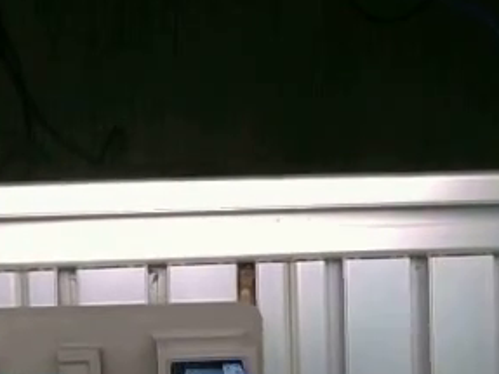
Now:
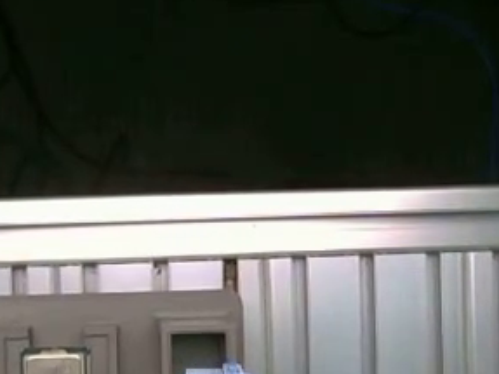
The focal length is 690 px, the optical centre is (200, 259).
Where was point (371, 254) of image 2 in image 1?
[424, 257]
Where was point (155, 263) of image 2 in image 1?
[150, 267]
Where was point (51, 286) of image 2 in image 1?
[17, 297]
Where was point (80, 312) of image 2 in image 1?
[54, 331]
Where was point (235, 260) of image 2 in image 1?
[253, 263]
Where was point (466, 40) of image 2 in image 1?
[486, 27]
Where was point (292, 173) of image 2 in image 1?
[300, 168]
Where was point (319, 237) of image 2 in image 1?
[359, 235]
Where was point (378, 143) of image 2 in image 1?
[391, 136]
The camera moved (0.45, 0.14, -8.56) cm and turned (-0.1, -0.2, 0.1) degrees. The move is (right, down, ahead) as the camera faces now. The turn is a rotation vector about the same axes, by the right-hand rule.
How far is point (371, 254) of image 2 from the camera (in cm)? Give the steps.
In image 1: (424, 257)
Lens distortion: small
Without the rotation = (424, 257) rotated by (0.1, 0.2, -0.1) degrees = (427, 255)
Disparity in x = 427 - 371 = 56 px
Pixels from centre = 427 - 200 = 227 px
Depth = (focal length * move right - pixels from centre * move ahead) / disparity = (690 * 0.45 - 227 * (-8.56)) / 56 = (310.5 - (-1943.12)) / 56 = 2253.62 / 56 = 40.2 cm
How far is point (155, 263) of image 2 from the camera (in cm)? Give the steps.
In image 1: (150, 267)
Lens distortion: small
Without the rotation = (150, 267) rotated by (0.1, 0.2, -0.1) degrees = (152, 266)
Disparity in x = 152 - 155 = -3 px, too small to triangulate
Depth ~ 39.3 cm
